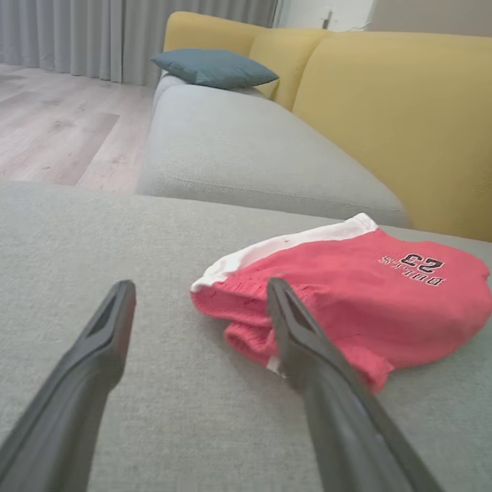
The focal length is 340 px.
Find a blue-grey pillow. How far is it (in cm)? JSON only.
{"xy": [217, 69], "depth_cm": 153.2}
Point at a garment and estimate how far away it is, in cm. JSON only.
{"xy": [393, 294], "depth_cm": 22.7}
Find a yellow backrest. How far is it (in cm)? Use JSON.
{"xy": [485, 121], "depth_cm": 58.7}
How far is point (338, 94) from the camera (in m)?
1.127
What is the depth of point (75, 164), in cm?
143.4
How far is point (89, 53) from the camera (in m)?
3.223
